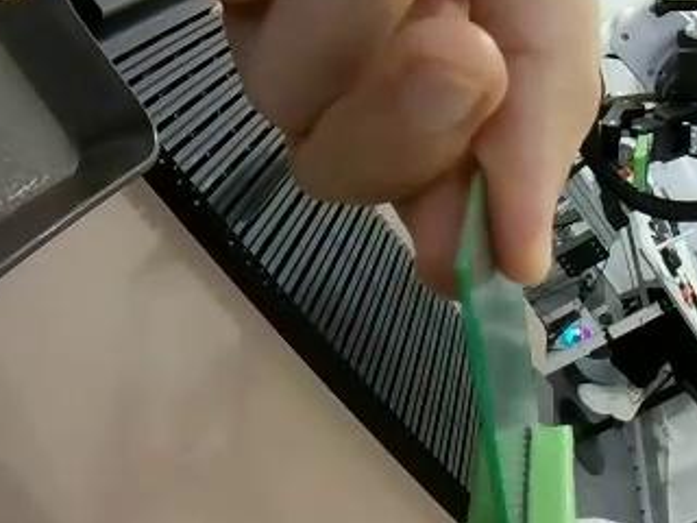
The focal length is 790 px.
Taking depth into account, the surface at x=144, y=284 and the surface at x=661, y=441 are 159.3 inches apart.
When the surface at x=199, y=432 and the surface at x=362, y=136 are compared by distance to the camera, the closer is the surface at x=362, y=136.
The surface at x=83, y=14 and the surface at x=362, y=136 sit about 13.6 inches from each other.
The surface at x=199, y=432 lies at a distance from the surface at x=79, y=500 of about 3.5 inches.
